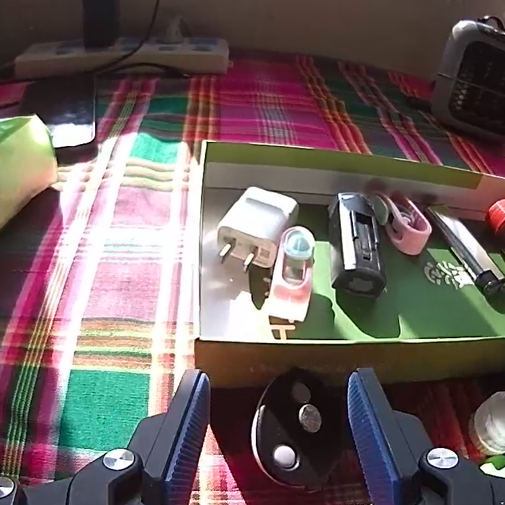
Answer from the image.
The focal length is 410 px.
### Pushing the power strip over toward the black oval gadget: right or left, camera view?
right

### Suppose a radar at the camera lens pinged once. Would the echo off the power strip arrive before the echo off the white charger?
no

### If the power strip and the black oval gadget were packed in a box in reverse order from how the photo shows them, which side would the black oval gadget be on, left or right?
left

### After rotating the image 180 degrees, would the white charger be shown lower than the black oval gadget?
yes

